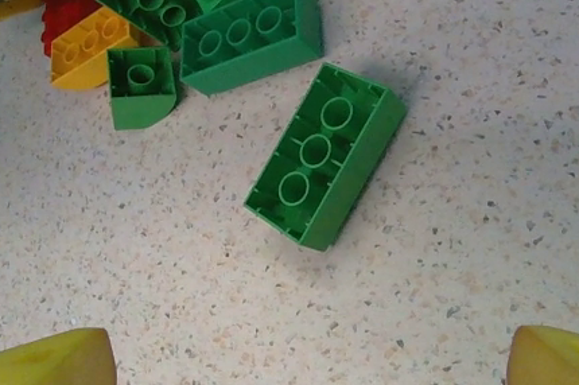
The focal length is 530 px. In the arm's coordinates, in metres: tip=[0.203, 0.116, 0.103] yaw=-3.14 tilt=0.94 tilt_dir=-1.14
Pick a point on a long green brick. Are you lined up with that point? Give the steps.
Long green brick: at (323, 154)
Spot straight below the gripper: (456, 356)
Error right in the image ≈ -0.039 m
Error up in the image ≈ 0.073 m
Image right, in the arm's axes = (cos(yaw), sin(yaw)) = (cos(-3.14), sin(-3.14)) = (-1.000, -0.002)
Image up, in the arm's axes = (-sin(yaw), cos(yaw)) = (0.002, -1.000)
Move = error right × image right + error up × image up = -0.039 × (-1.000, -0.002) + 0.073 × (0.002, -1.000) = (0.039, -0.073) m
Goal = tip + move = (0.203, 0.116) + (0.039, -0.073) = (0.242, 0.043) m
Length of the move = √(0.039² + (-0.073)²) = 0.083 m
Lined up (within 0.02 m)? 0.083 ≥ 0.02, so no
